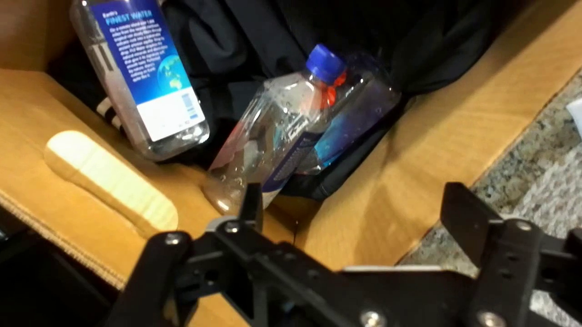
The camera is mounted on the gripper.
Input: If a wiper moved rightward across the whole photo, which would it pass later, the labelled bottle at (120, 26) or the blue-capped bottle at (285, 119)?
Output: the blue-capped bottle
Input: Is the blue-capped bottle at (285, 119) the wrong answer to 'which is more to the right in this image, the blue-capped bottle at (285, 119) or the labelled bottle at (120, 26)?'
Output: no
